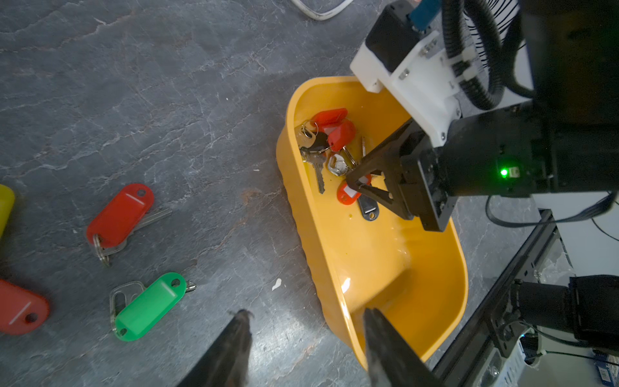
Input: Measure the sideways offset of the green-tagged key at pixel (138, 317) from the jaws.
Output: 11.9 centimeters to the left
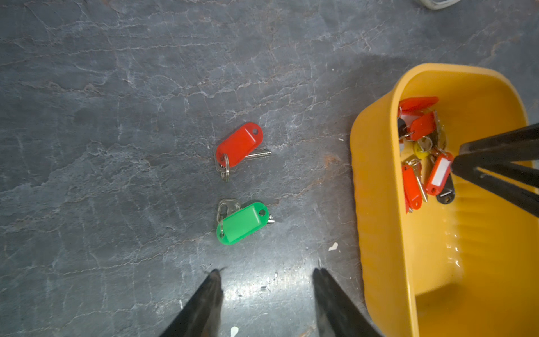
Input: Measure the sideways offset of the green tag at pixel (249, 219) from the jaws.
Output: 1.6 centimeters to the left
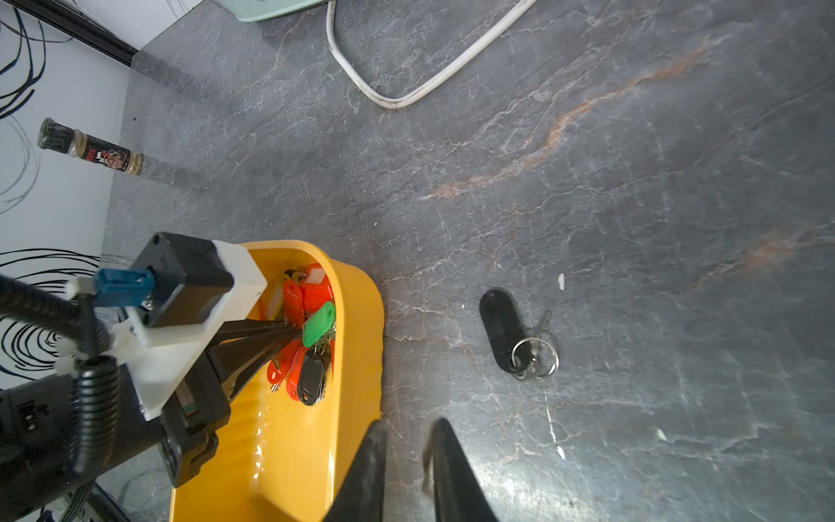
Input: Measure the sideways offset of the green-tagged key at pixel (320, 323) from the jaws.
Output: 7.3 centimeters to the left
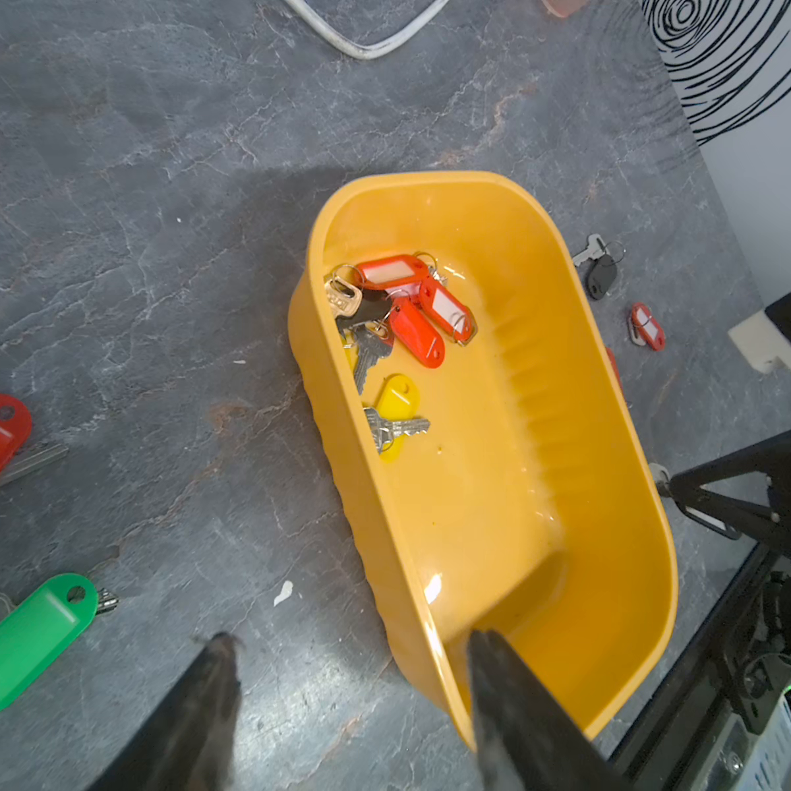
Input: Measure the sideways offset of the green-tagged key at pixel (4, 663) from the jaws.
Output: 12.1 centimeters to the left
